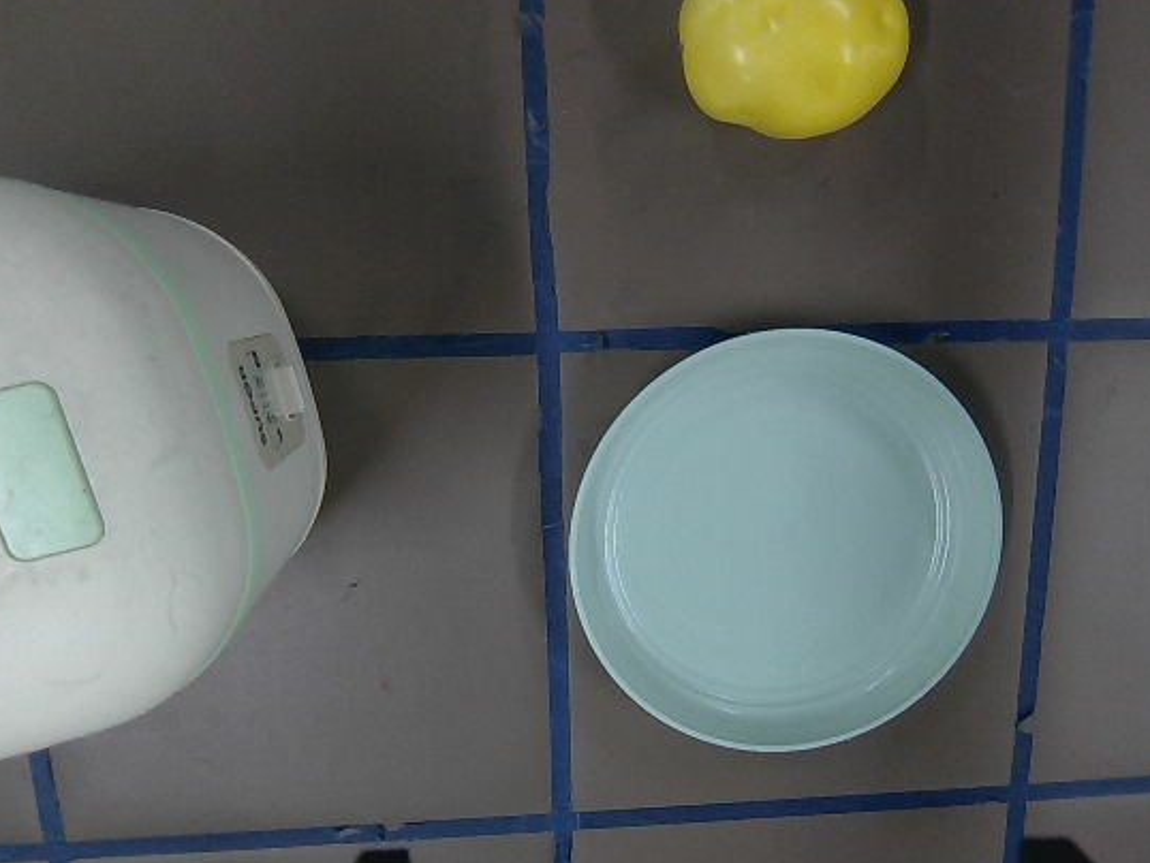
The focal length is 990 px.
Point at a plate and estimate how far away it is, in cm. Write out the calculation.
Position in the image: (785, 539)
Edge pixels: (630, 696), (941, 385)
Apparent span = sqrt((941 - 630)^2 + (696 - 385)^2) = 440 px
Real span ≈ 20.2 cm
Depth = focal length * real span / apparent span = 990 * 20.2 / 440 = 45.5 cm
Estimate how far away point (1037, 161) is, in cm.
44.5
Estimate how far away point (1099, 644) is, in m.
0.505
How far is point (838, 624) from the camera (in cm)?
48.1
